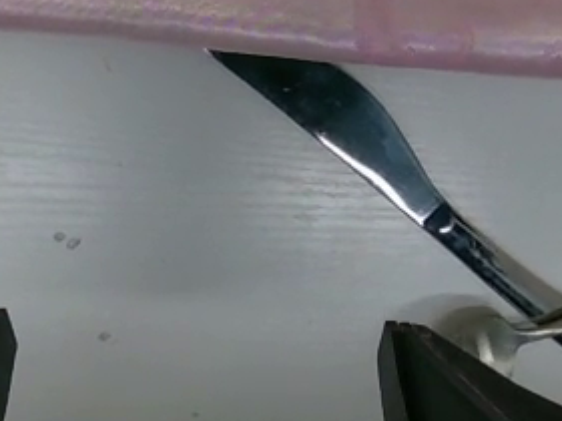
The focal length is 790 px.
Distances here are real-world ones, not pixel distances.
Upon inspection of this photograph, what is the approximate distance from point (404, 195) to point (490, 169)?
32 mm

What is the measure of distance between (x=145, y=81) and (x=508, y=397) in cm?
16.4

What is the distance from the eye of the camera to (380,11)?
0.775 feet

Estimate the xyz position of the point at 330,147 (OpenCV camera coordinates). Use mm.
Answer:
(16, -21, 262)

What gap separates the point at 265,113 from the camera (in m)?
0.25

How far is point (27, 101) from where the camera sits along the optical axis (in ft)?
0.76

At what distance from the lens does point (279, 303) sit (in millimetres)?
286

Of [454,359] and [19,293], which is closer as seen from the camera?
[454,359]

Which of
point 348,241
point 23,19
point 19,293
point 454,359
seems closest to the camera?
point 454,359

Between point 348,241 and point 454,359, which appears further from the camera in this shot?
point 348,241

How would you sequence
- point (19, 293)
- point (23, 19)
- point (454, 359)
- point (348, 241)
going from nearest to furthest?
point (454, 359)
point (23, 19)
point (19, 293)
point (348, 241)

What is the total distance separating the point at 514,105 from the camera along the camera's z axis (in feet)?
0.90

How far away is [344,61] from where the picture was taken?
0.792 ft

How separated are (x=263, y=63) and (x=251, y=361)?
4.49 inches

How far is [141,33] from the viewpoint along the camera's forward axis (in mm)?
222

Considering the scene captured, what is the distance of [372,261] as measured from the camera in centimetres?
28.7

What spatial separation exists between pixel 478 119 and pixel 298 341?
102mm

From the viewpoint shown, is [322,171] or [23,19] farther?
[322,171]

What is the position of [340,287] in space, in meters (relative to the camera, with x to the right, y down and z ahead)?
(0.021, 0.028, 0.289)

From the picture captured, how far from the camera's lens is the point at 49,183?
0.24 metres

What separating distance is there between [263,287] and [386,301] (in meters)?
0.05

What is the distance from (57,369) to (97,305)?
0.099ft

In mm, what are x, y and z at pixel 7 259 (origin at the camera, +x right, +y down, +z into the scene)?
(-89, 16, 251)
